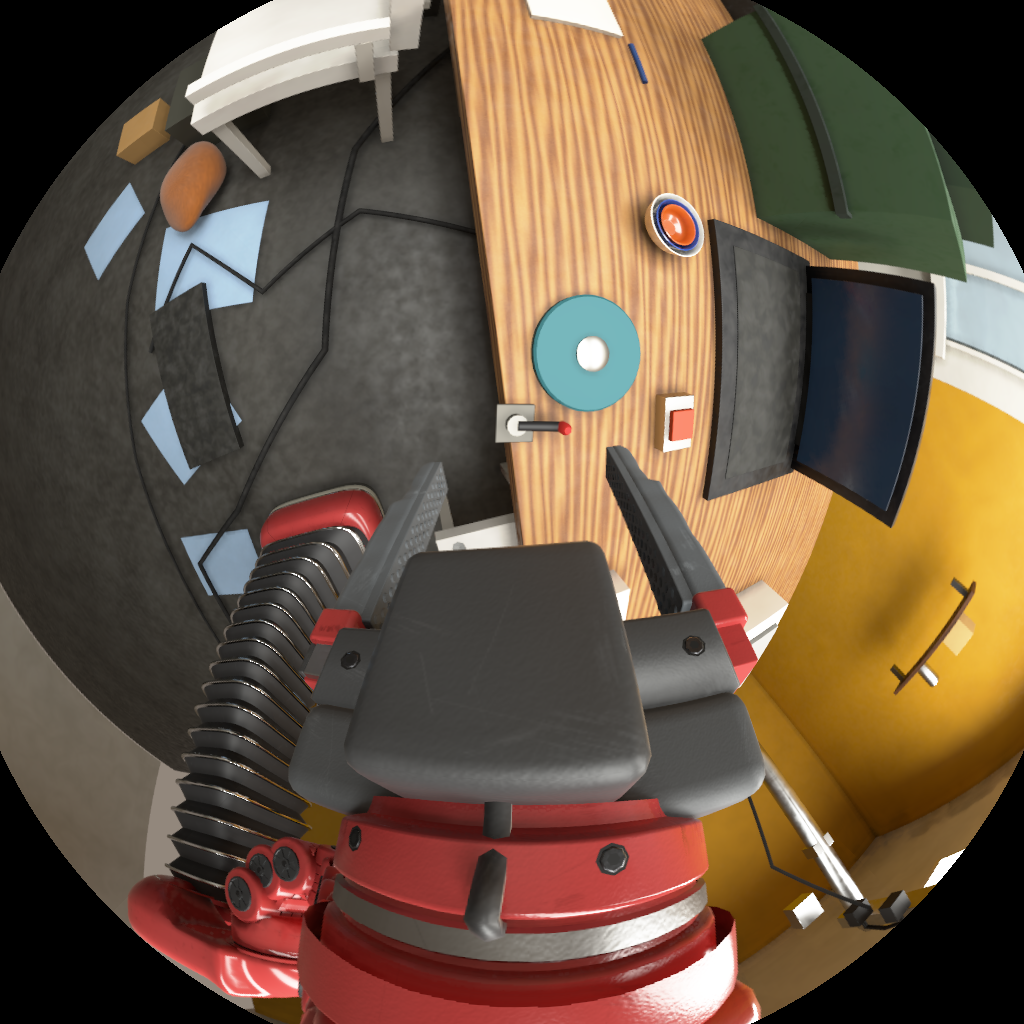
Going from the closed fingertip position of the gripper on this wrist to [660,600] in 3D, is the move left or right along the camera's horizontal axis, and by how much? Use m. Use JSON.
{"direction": "right", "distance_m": 0.038}

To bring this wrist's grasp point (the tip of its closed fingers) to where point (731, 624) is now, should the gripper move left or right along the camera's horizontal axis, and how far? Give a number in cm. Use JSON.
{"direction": "right", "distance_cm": 4.6}

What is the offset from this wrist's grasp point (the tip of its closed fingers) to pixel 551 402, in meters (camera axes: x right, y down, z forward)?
(0.059, -0.159, 0.372)

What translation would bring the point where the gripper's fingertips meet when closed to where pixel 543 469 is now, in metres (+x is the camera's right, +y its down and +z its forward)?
(0.049, -0.053, 0.427)

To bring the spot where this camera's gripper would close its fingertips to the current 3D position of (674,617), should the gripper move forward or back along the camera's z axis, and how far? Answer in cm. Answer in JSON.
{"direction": "back", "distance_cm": 10.7}

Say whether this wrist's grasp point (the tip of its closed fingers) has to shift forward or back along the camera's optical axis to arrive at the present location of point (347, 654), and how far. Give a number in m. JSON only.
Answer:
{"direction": "back", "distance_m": 0.107}

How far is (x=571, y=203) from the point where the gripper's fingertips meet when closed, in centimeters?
52.2

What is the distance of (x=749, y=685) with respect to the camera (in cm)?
272.2

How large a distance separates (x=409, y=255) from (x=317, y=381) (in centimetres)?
56.6

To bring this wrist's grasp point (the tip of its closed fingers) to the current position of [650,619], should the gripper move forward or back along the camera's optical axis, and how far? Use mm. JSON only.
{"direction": "back", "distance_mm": 106}

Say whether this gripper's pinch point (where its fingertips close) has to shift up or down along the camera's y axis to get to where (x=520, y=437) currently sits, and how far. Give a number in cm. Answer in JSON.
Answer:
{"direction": "up", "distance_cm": 10.0}

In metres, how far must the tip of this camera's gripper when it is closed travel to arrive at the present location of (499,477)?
1.277

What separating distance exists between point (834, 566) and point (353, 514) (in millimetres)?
3171

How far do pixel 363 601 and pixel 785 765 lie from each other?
12.966 feet

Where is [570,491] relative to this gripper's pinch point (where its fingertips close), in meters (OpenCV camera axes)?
(0.103, -0.017, 0.463)

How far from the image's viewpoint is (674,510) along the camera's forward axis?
0.351 feet

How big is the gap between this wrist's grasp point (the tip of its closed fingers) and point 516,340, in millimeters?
392

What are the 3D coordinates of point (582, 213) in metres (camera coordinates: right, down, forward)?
(0.113, -0.480, 0.391)

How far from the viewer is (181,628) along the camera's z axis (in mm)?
1288

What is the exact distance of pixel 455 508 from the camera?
57.03 inches
